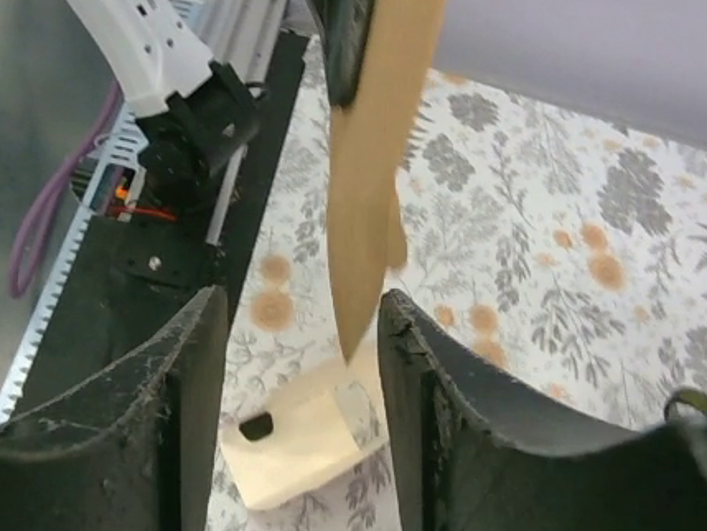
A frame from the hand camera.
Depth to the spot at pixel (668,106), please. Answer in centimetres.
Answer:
84.7
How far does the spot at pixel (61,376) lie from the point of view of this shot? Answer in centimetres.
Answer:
49.6
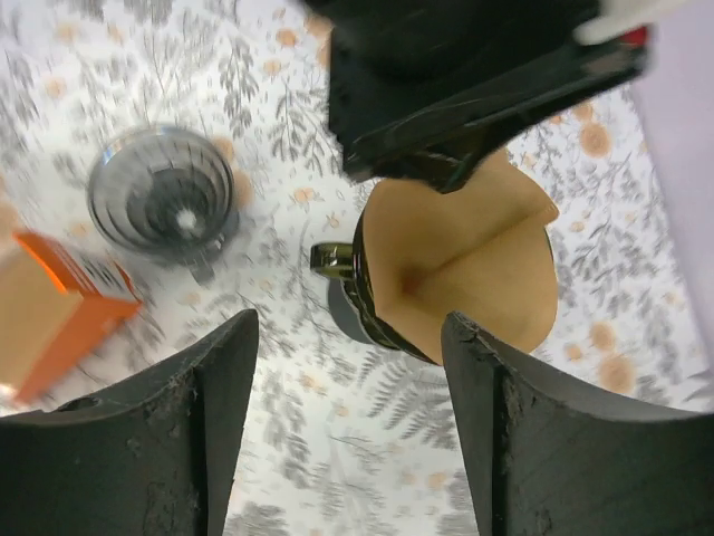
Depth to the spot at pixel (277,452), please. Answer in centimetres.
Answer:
38.8
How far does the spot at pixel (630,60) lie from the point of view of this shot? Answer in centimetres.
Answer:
11.5
